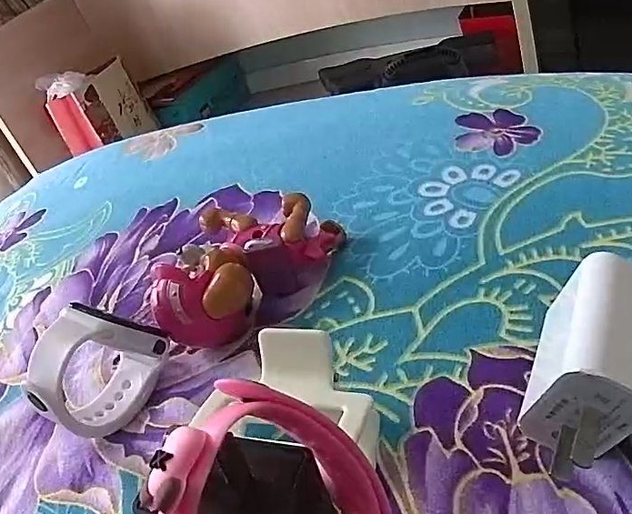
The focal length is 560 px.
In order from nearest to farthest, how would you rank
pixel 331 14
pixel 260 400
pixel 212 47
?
1. pixel 260 400
2. pixel 331 14
3. pixel 212 47

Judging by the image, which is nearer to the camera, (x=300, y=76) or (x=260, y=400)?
(x=260, y=400)

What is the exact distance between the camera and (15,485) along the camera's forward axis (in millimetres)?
197

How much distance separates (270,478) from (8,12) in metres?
1.74

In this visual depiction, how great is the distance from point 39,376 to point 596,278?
178 mm

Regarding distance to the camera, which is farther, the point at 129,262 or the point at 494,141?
the point at 129,262

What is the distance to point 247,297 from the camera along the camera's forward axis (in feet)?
0.70

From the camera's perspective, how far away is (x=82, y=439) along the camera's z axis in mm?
206

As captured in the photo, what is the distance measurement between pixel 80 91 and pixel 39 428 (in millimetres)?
1231

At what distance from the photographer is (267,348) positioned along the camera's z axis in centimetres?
16.9

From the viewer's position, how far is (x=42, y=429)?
0.716ft

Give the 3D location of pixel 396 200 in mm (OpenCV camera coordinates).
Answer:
(36, -26, 253)

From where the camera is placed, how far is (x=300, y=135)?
0.34 m

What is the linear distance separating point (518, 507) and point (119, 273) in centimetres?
23.8

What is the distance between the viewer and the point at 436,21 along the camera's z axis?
56.37 inches

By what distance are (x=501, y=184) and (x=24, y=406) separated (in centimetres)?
24.2

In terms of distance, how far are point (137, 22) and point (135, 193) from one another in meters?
1.37

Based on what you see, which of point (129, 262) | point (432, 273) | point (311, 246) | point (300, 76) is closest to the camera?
point (432, 273)

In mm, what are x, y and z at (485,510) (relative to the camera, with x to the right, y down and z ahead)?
(47, 67, 135)

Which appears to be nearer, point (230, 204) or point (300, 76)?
point (230, 204)

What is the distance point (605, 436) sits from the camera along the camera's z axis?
0.13 metres

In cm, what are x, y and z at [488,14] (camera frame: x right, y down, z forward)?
(42.0, -63.4, 127.4)

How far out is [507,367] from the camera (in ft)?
0.56
